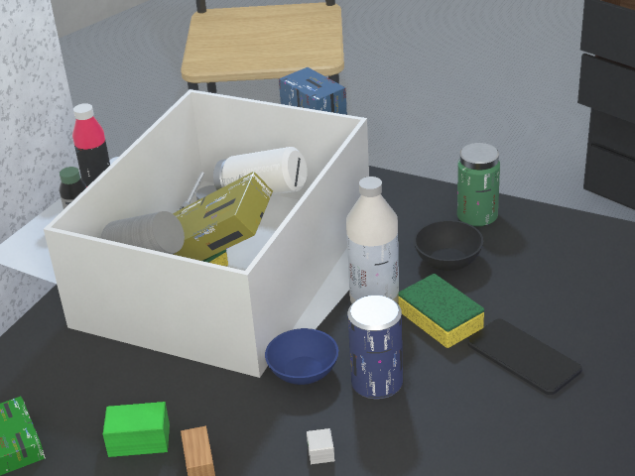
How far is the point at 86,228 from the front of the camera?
1.547 meters

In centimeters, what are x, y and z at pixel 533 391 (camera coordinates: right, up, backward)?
(27.3, -19.4, -140.8)

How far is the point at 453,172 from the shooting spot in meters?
3.348

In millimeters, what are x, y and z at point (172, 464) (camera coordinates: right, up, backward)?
(-175, -273, -1343)

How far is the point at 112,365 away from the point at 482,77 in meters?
2.574

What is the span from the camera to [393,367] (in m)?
1.385

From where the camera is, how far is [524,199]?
5.754 ft

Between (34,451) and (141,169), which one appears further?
(141,169)

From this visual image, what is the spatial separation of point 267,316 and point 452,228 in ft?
1.185

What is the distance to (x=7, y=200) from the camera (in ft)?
6.614

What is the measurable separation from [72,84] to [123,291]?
2631 millimetres

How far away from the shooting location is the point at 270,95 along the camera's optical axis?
3802 mm

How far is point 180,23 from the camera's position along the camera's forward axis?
4319 millimetres

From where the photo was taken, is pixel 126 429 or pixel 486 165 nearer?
pixel 126 429

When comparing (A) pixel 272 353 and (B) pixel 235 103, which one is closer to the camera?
(A) pixel 272 353

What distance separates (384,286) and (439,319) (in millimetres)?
95

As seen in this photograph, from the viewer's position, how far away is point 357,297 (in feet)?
5.070
